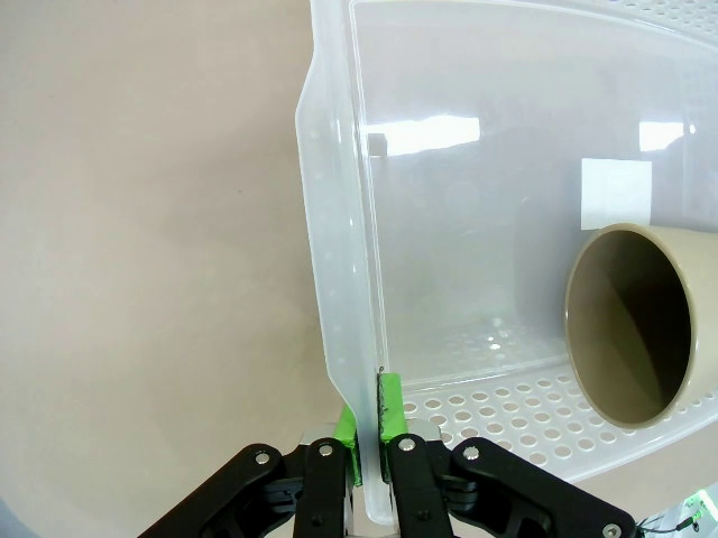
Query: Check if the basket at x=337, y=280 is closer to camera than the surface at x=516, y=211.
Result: Yes
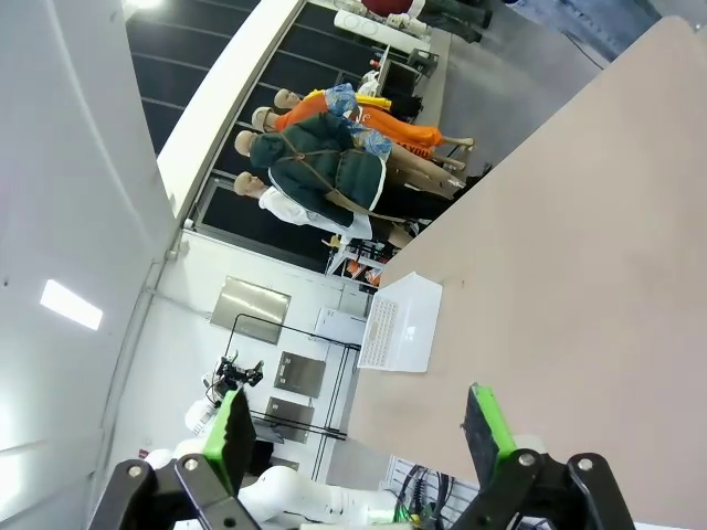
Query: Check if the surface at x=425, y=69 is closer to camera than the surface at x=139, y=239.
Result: No
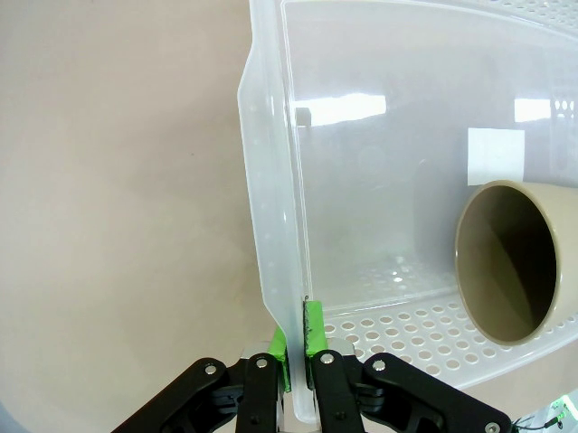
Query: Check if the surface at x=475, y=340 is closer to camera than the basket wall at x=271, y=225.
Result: No
